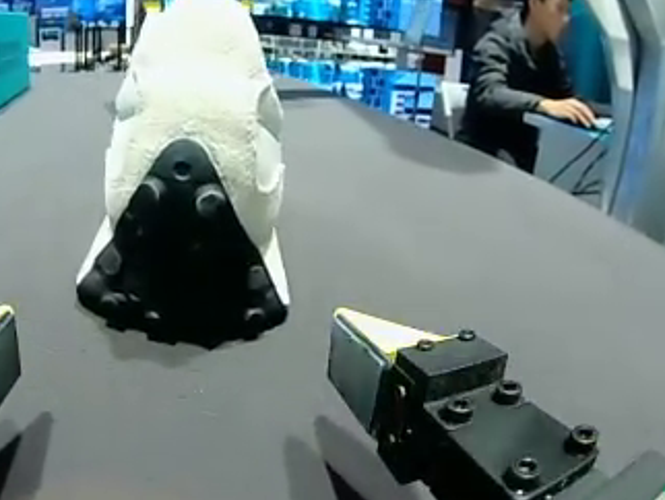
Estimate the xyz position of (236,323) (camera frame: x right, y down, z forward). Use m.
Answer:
(-0.036, 0.029, 0.167)

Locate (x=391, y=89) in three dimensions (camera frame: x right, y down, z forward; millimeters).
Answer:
(448, -1070, 2891)

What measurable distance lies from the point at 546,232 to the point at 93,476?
1.074 ft

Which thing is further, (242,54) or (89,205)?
(89,205)

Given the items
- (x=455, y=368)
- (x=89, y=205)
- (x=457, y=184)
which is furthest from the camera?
(x=457, y=184)

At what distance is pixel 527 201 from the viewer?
379 millimetres

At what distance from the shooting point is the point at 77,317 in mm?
158

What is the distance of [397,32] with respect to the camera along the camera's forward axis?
2.806m

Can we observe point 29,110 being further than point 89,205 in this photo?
Yes

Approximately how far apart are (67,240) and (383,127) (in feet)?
1.524

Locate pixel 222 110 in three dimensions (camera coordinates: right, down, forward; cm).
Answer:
(-3.6, -4.6, 13.6)

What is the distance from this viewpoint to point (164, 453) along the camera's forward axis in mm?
115

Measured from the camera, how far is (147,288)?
152 millimetres

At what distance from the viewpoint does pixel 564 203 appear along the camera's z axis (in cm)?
39.0

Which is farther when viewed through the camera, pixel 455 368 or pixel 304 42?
pixel 304 42

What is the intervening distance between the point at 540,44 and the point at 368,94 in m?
1.632

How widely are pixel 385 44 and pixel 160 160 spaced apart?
9.981 ft

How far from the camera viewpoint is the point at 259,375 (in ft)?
0.513

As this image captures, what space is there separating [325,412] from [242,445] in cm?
3.1

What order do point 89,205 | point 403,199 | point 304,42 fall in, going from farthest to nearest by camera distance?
point 304,42, point 403,199, point 89,205

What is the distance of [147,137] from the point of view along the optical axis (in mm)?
133

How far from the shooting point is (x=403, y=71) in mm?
2879

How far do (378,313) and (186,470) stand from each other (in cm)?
11.5
